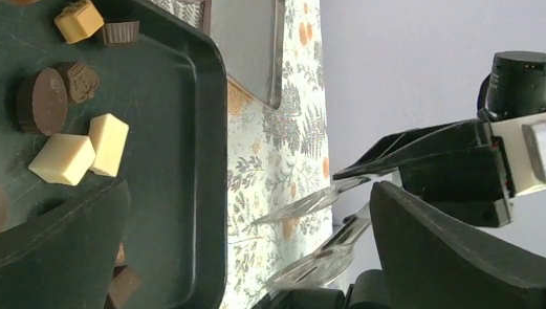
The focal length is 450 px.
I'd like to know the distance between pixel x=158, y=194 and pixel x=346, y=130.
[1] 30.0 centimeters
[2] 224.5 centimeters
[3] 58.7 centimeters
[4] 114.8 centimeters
3
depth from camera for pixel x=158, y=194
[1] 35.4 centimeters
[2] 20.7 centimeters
1
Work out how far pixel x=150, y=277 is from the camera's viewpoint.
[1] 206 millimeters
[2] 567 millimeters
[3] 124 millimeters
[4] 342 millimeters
4
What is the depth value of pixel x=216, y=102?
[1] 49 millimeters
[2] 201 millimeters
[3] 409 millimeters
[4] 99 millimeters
3
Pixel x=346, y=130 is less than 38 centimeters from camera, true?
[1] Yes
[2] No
2
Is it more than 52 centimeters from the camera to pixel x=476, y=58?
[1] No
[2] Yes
2
